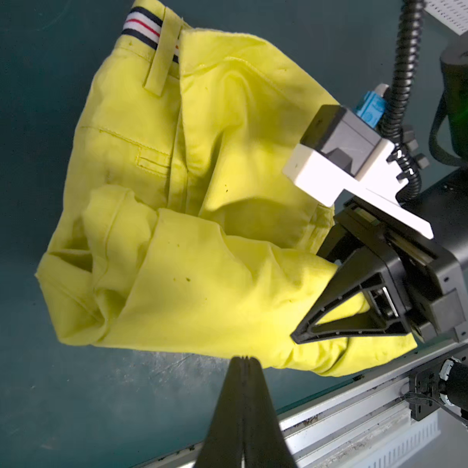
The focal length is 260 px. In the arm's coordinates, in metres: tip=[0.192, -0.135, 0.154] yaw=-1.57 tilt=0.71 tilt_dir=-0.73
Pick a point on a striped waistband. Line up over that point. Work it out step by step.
Striped waistband: at (142, 25)
Spot straight below the gripper: (160, 298)
Error right in the image ≈ -0.025 m
Error up in the image ≈ 0.168 m
Image right, in the arm's axes = (cos(yaw), sin(yaw)) = (cos(-1.57), sin(-1.57)) = (0.001, -1.000)
Image up, in the arm's axes = (-sin(yaw), cos(yaw)) = (1.000, 0.001)
Move = error right · image right + error up · image up = -0.025 · (0.001, -1.000) + 0.168 · (1.000, 0.001) = (0.168, 0.025) m
Goal = tip + move = (0.192, -0.135) + (0.168, 0.025) = (0.360, -0.110) m
Distance to move = √(0.168² + 0.025²) = 0.170 m
Lined up already (within 0.02 m)? 0.170 ≥ 0.02, so no
